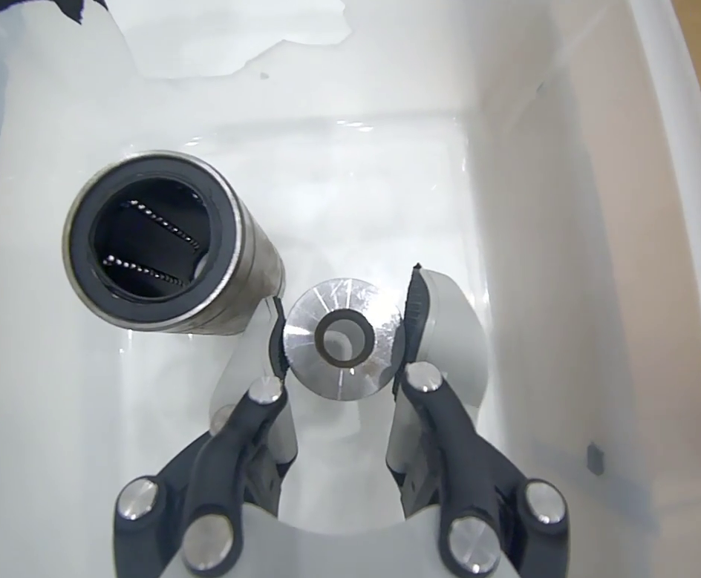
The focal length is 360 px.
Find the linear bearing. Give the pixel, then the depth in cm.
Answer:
(168, 248), 12.0 cm

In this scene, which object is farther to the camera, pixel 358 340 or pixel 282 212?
pixel 282 212

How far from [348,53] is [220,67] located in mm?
49

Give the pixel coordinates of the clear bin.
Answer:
(637,219)

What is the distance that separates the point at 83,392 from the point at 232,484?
0.414 ft

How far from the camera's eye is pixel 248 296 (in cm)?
11.3

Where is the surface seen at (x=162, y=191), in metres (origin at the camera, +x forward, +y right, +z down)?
(0.104, -0.056, -0.029)

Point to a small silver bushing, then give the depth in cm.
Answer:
[337,356], 10.9 cm

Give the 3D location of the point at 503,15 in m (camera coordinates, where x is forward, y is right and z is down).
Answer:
(0.121, 0.053, -0.096)

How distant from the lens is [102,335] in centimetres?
15.5

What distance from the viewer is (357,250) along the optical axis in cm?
16.7

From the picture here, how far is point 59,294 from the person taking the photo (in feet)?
0.476

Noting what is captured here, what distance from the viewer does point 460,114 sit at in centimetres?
17.1

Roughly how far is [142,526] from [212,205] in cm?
7.6

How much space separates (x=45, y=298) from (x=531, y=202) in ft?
0.627

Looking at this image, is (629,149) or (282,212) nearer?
(629,149)

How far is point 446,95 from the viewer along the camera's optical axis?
0.531 feet

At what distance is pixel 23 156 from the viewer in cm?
12.6

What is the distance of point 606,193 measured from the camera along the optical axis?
0.093m
